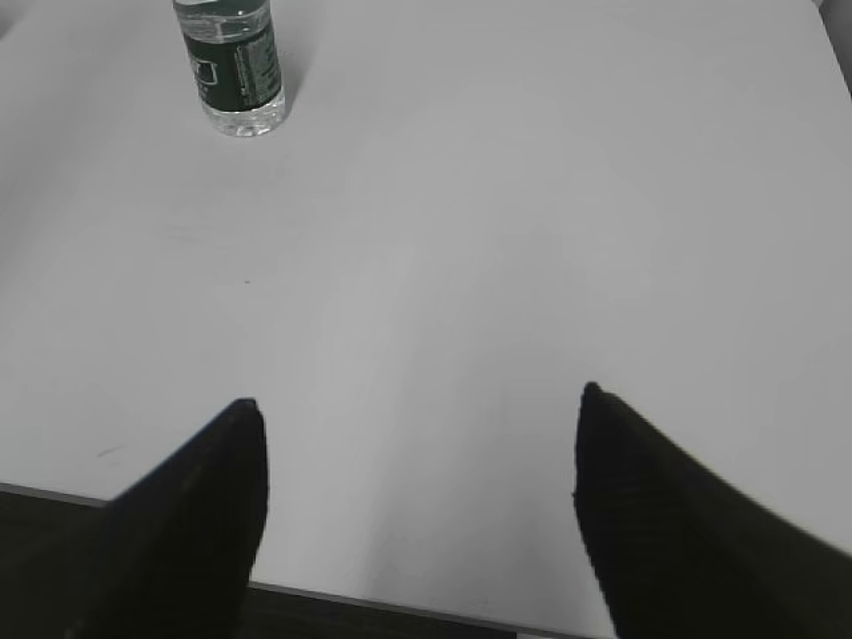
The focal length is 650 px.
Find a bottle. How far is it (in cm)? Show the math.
Pixel: (233, 69)
Endpoints: (192, 72), (279, 56)
Size in the image = √((279 − 192)² + (72 − 56)²) = 88 px
Physical size ≈ 5.6 cm
Depth = focal length × physical size / size in the image = 650 × 5.6 / 88 = 41.4 cm
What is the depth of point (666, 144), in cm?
49.8
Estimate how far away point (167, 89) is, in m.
0.50
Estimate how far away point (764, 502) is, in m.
0.35
